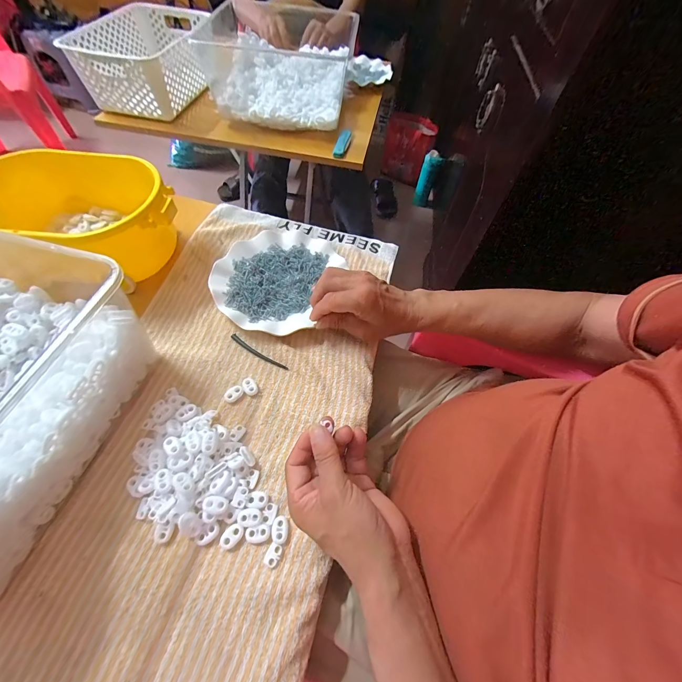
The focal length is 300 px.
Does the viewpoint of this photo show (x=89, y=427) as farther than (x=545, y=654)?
Yes

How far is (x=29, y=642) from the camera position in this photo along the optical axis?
245 mm

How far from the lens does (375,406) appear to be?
45.2 cm

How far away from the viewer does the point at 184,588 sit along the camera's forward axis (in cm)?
26.6

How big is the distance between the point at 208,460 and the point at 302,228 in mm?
381

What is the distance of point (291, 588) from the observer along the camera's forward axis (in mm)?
268

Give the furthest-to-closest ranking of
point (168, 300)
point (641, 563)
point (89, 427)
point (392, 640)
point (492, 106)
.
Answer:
1. point (492, 106)
2. point (168, 300)
3. point (89, 427)
4. point (392, 640)
5. point (641, 563)

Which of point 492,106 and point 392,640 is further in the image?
point 492,106

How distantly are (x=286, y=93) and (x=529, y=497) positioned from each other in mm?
841

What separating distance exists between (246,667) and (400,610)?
142 millimetres

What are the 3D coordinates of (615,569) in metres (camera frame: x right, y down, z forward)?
(0.159, 0.133, 0.177)

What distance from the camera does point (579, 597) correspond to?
18.3 cm

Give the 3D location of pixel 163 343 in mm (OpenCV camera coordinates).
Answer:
(-226, 3, 386)

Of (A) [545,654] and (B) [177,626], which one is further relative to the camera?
(B) [177,626]

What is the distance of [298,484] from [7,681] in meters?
0.258

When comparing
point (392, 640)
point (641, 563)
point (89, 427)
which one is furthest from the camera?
point (89, 427)

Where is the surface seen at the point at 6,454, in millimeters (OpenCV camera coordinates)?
(-271, 92, 247)

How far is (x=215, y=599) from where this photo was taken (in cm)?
26.3

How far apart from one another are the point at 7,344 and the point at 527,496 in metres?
0.493

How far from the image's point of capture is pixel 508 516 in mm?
228

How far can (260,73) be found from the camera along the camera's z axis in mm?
707

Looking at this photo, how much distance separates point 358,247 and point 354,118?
46.9 cm

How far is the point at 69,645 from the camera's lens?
0.806 ft
